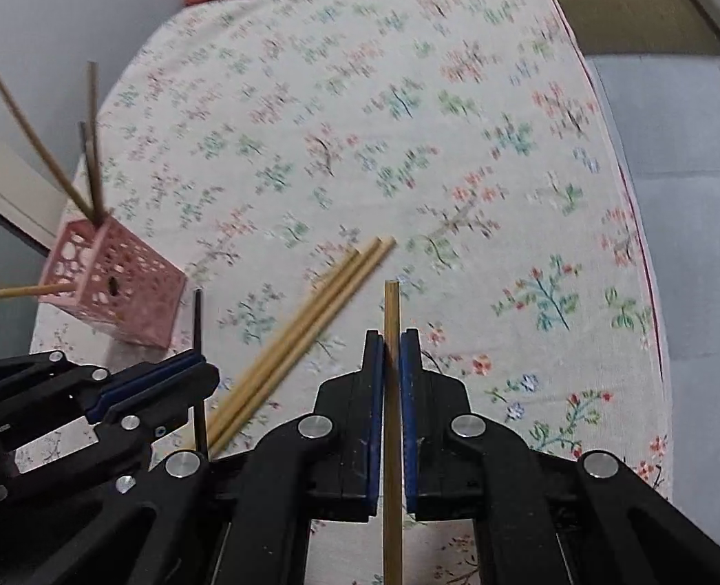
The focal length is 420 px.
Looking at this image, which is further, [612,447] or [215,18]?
[215,18]

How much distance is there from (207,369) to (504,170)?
0.23 m

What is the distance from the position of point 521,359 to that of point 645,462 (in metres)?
0.09

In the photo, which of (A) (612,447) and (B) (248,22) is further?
(B) (248,22)

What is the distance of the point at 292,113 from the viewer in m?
0.38

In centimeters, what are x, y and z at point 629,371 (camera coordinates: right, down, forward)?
(14.5, 4.8, 19.5)

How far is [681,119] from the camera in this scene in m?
0.55

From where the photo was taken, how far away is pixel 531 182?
0.866ft

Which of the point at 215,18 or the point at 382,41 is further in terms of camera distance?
the point at 215,18

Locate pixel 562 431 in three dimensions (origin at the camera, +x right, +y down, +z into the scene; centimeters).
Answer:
(10.5, 7.7, 20.0)

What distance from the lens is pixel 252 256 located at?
330mm

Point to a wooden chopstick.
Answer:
(392,547)

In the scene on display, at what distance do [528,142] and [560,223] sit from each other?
7.4 cm

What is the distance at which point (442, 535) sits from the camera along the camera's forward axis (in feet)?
0.66

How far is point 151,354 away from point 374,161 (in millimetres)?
247

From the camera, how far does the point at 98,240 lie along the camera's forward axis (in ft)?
0.84

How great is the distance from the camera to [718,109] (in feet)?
1.70

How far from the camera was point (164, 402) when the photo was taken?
6.15 inches
